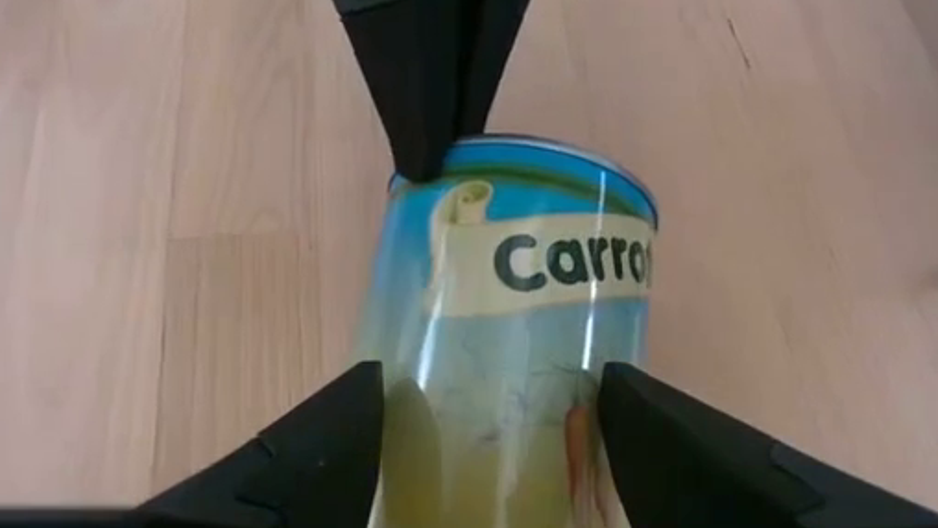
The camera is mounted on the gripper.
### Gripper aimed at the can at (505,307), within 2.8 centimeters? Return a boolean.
True

